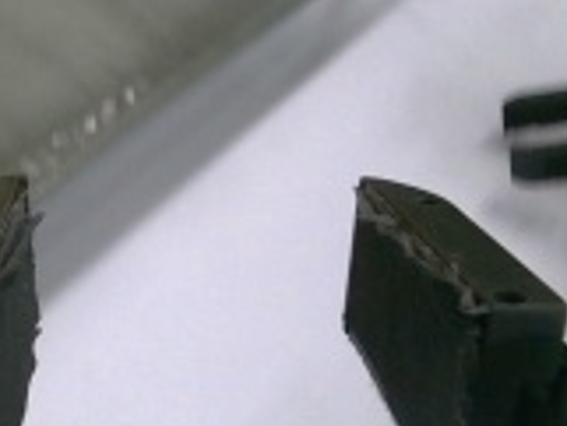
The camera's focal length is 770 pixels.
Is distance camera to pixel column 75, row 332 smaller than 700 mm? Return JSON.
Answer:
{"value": true}
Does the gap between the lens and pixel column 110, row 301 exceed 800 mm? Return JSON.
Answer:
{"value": false}
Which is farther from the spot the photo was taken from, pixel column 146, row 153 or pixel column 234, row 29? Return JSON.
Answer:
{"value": "pixel column 234, row 29"}
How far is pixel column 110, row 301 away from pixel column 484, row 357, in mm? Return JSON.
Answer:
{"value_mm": 270}
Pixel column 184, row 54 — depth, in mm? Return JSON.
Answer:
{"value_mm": 425}
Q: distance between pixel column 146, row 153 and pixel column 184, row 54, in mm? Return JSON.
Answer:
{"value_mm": 73}
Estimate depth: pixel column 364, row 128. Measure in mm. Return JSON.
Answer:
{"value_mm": 446}
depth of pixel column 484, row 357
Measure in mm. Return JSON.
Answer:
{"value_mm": 82}
